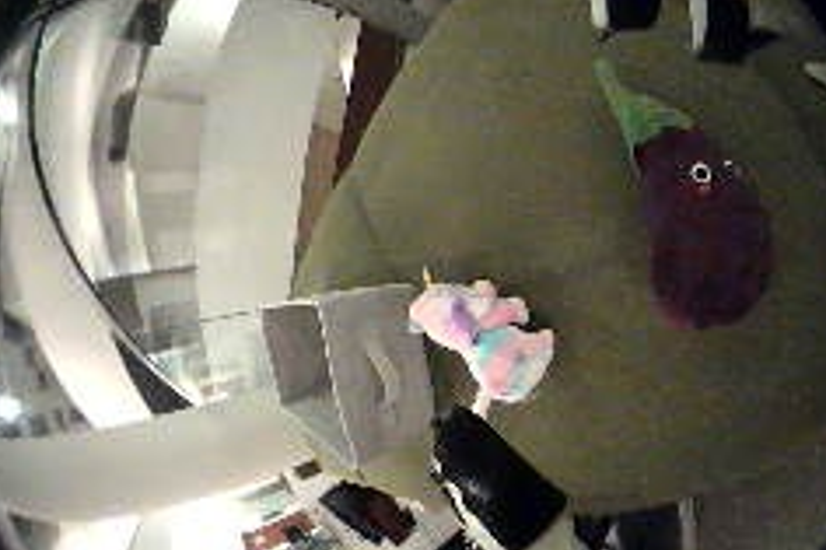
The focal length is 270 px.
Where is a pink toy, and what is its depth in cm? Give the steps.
Location: (467, 320)
Edges: (447, 285), (528, 390)
Span in pixels = √((528 − 447)² + (390 − 285)²) = 133 px
True span ≈ 12.1 cm
Distance = focal length × true span / span in pixels = 270 × 12.1 / 133 = 24.6 cm
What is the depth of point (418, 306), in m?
0.253
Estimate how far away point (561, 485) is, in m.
0.272
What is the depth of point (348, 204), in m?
0.530
